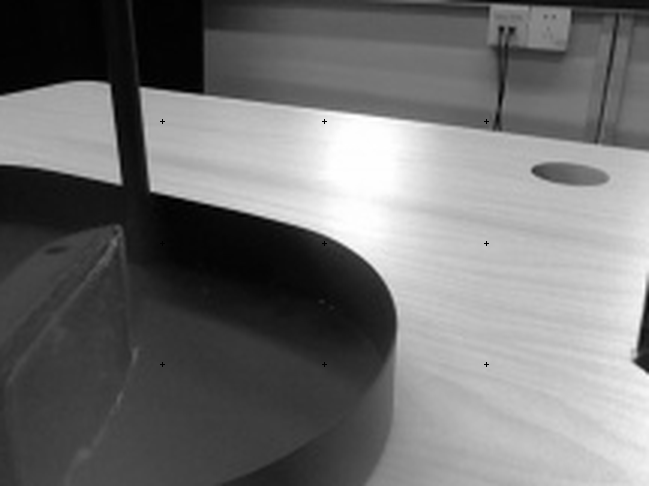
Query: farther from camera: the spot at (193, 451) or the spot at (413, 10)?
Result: I'd go with the spot at (413, 10).
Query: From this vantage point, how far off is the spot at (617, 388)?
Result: 22.1 centimeters.
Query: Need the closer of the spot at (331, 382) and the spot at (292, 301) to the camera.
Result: The spot at (331, 382) sits closer.
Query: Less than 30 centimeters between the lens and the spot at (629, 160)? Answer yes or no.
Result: No
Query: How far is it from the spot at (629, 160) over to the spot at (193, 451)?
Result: Somewhere around 38.5 centimeters.
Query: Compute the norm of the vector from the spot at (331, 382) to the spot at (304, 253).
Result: Approximately 6.0 centimeters.
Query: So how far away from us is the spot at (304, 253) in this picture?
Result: It's about 26.0 centimeters away.
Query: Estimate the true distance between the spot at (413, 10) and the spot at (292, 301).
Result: They're about 133.6 centimeters apart.
